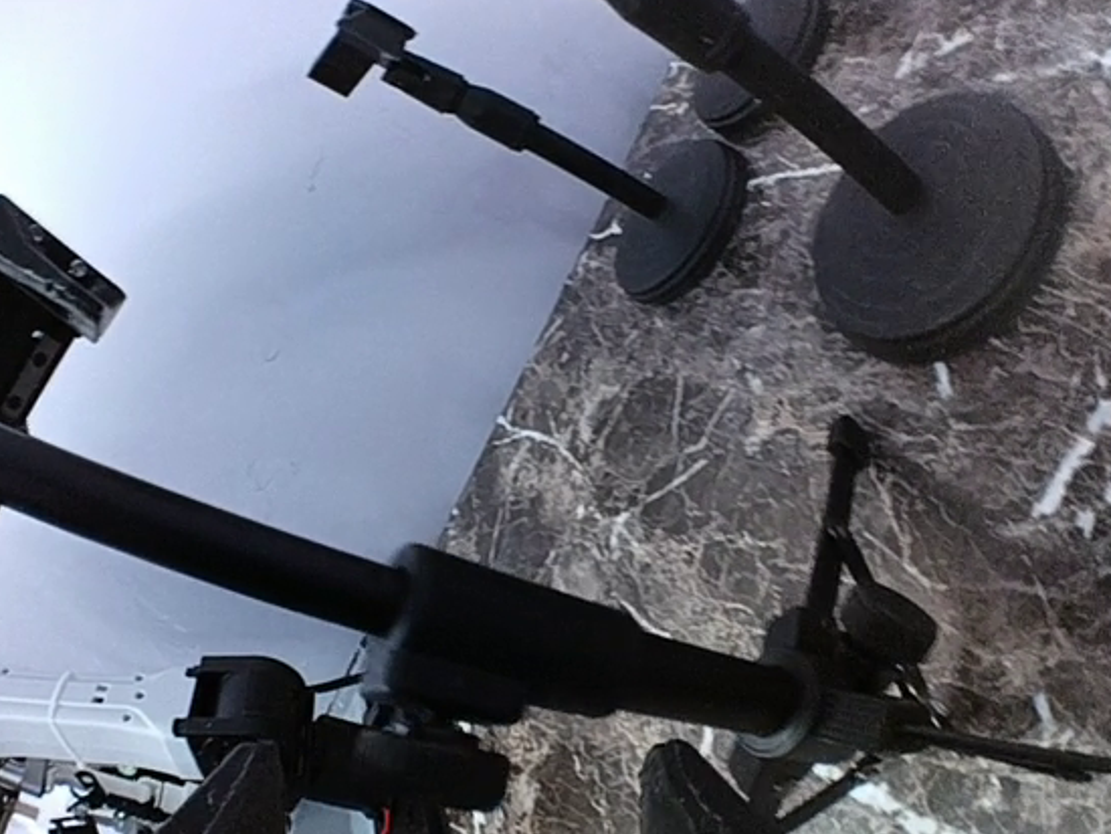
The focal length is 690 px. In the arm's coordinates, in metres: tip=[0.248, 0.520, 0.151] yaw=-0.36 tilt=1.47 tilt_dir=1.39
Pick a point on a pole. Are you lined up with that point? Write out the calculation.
Pole: at (580, 649)
Where the gripper would land, going straight down: (919, 826)
Error right in the picture ≈ 0.020 m (measured parallel to the ground, though from here the point appears left of the landing spot)
Error up in the picture ≈ 0.015 m
Picture right, in the arm's axes = (cos(yaw), sin(yaw)) = (cos(-0.36), sin(-0.36)) = (0.936, -0.352)
Picture up, in the arm's axes = (-sin(yaw), cos(yaw)) = (0.352, 0.936)
Move = error right * picture right + error up * picture up = 0.020 * (0.936, -0.352) + 0.015 * (0.352, 0.936) = (0.024, 0.007) m
Goal = tip + move = (0.248, 0.520) + (0.024, 0.007) = (0.272, 0.527) m
Length of the move = sqrt(0.024^2 + 0.007^2) = 0.025 m
Lined up (within 0.02 m)? 0.025 >= 0.02, so no
